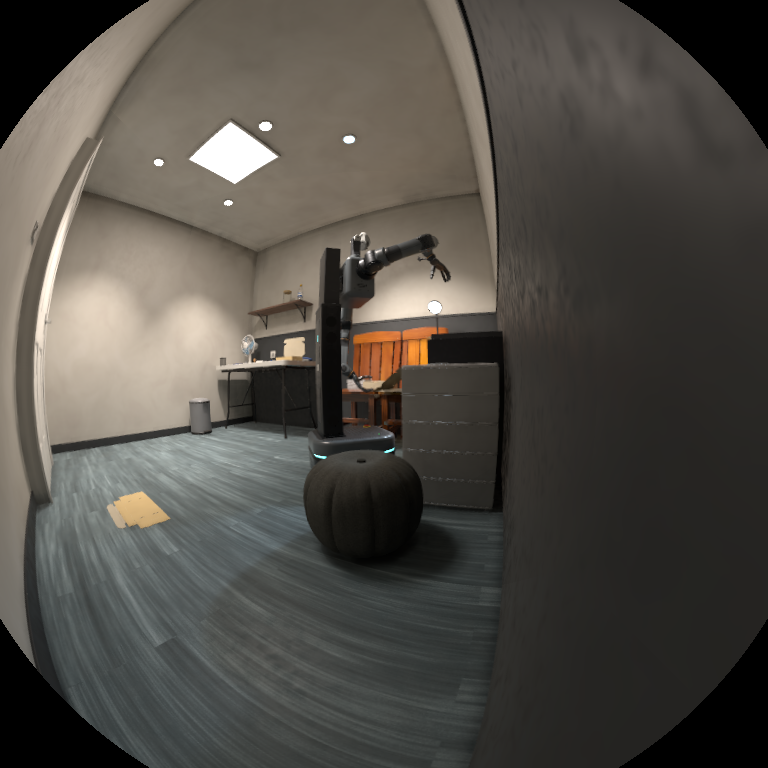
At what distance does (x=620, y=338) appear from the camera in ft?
0.36

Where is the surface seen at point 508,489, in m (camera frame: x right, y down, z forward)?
(0.438, 0.371, 0.836)

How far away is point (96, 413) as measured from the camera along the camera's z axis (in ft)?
4.77

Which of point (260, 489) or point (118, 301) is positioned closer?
point (260, 489)

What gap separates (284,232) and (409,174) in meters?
1.78

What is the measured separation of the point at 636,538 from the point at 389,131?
2.42 meters

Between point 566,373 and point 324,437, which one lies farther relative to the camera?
point 324,437

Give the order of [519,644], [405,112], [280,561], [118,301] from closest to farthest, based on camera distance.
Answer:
[519,644] → [280,561] → [405,112] → [118,301]

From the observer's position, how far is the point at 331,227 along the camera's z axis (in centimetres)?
285.1

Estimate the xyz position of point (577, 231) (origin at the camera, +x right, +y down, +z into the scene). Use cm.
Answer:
(14.6, -11.5, 14.5)

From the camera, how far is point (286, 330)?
10.248 feet

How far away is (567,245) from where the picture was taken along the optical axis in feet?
0.57

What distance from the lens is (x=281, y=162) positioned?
1672 mm

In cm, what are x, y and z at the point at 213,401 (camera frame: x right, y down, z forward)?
(-205.2, 21.1, 281.7)

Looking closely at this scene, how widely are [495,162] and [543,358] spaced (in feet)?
1.77

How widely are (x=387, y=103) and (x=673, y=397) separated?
2207mm

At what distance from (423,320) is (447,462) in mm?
1694

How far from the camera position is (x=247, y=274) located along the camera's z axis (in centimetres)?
323.2

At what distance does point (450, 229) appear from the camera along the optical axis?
232.7 centimetres

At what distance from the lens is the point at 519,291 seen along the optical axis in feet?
1.78

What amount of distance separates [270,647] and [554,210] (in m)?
0.84

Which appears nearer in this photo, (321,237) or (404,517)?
(404,517)

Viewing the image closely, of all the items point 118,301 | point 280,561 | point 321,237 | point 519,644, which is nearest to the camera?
point 519,644
